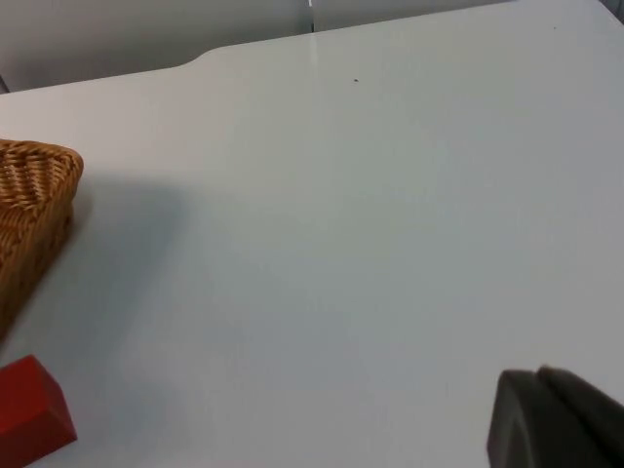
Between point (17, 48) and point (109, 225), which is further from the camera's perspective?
point (17, 48)

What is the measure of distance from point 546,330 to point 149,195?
0.372m

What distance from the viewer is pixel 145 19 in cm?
75.4

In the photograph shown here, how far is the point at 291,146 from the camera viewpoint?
0.596m

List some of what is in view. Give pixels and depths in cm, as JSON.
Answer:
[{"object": "cube", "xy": [29, 412], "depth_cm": 37.3}]

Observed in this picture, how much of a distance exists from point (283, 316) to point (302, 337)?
1.02 inches

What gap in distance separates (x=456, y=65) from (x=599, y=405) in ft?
1.994

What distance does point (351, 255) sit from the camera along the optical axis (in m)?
0.492

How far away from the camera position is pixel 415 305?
452mm

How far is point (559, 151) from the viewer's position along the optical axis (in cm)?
54.9

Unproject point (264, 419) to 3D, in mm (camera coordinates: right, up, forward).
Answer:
(-31, -115, 406)

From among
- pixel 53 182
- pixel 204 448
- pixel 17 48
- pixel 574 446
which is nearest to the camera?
pixel 574 446

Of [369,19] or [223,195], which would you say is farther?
[369,19]

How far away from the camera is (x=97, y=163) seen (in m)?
0.611

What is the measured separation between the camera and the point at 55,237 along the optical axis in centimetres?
50.9

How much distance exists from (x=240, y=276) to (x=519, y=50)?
41.4 centimetres

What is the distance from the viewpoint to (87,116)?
0.666 meters

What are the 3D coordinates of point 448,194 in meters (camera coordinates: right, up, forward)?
(0.121, 0.050, 0.528)
